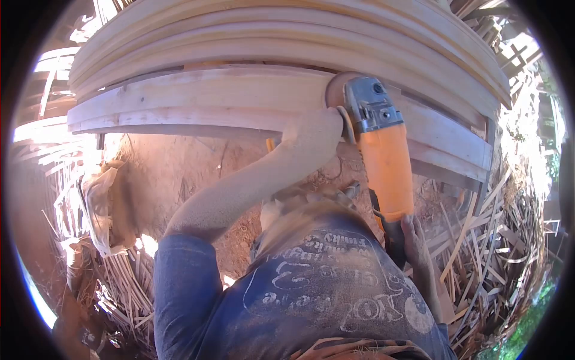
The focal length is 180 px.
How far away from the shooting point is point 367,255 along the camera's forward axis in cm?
25.7

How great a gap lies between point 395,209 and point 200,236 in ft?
1.052

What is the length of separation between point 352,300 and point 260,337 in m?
0.108

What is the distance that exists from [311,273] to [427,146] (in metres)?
0.428

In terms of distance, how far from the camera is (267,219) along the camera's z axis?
0.519 metres

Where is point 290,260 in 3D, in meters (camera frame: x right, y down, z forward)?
(-0.003, 0.095, 0.221)

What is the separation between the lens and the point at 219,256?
1423 mm

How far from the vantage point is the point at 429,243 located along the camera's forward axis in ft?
4.276

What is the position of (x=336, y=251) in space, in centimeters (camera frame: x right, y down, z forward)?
(6.6, 10.0, 26.1)

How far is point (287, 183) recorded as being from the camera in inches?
9.52

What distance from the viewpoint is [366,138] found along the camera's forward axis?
0.269 meters

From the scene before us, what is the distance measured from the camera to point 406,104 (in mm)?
363

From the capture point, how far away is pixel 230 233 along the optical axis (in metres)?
1.386

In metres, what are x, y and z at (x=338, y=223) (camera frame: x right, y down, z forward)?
(0.086, 0.073, 0.338)

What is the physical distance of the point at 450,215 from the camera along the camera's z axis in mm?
1206

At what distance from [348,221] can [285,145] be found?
0.208 m
